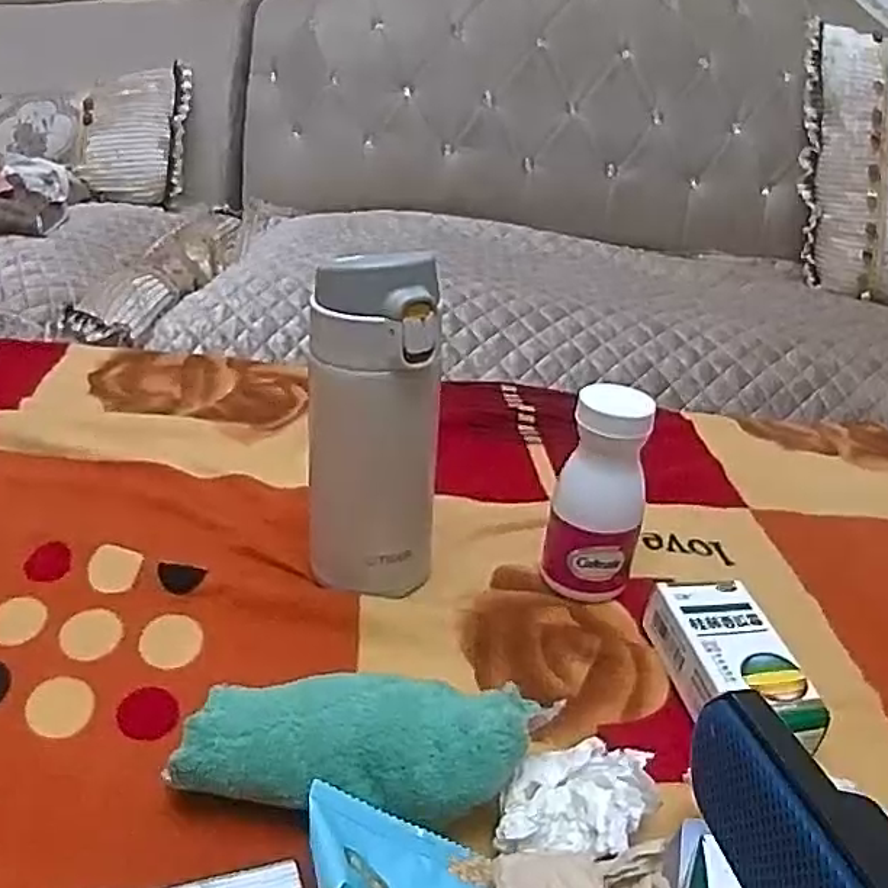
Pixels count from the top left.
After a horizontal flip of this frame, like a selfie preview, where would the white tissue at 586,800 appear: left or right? Left
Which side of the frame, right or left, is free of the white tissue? Left
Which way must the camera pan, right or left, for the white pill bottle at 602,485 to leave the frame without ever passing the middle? Left
